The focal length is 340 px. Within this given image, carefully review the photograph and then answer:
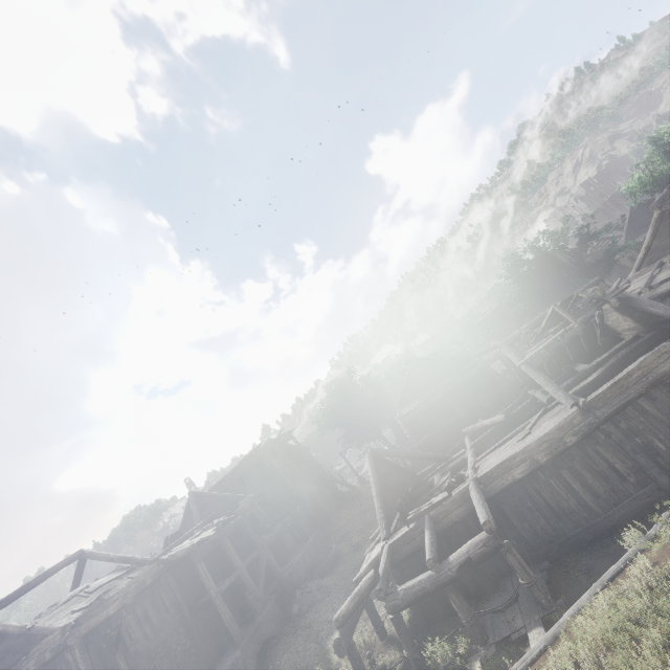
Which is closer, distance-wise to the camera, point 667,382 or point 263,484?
point 667,382

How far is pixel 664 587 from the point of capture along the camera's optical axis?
4609mm

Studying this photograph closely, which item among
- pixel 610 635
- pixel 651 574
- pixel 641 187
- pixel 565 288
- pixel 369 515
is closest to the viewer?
pixel 610 635

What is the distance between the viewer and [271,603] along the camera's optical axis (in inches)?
746

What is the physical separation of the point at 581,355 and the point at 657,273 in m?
5.88

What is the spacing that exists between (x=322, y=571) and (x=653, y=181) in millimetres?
46363

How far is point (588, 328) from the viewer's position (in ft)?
58.3

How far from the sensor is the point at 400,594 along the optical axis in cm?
1119

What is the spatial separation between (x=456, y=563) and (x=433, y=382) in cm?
2194

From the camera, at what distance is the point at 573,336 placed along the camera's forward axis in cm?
1789

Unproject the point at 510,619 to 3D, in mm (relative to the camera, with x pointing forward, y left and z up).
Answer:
(10211, -5345, -8663)

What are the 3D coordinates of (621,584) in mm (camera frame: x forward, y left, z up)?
(4996, -4270, -3724)

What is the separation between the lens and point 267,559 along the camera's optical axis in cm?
2162

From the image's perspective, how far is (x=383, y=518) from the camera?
49.0 ft

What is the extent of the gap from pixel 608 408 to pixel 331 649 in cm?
1526

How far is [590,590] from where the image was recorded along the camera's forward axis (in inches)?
227

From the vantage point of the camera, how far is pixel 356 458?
7950 centimetres

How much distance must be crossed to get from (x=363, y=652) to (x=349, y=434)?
91.9 feet

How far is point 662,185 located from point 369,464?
133ft

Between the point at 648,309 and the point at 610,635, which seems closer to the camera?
the point at 610,635

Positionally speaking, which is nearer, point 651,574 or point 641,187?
point 651,574

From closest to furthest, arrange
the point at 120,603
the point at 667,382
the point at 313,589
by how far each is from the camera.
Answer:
the point at 667,382, the point at 120,603, the point at 313,589

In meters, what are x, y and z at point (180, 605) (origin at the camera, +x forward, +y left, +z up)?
(17.97, 8.28, -14.52)
